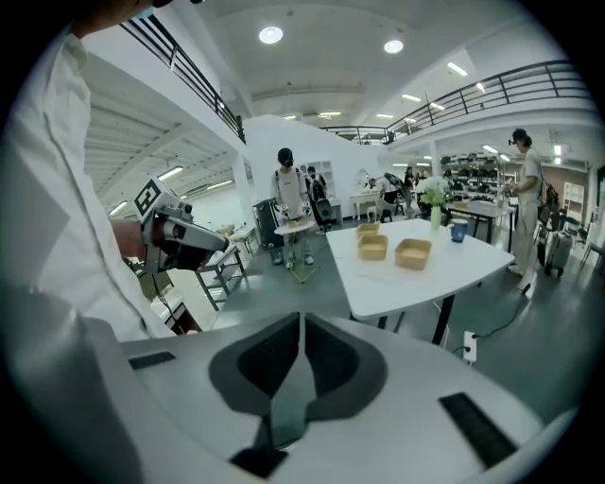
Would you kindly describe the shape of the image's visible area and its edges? Round fisheye view with dark corners
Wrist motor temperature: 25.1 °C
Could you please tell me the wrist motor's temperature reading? 25.1 °C
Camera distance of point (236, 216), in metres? 4.90 m
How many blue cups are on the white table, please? There is one blue cup on the white table.
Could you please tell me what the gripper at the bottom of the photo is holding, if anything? The gripper at the bottom doesn't appear to be holding anything.
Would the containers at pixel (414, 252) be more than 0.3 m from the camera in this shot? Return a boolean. true
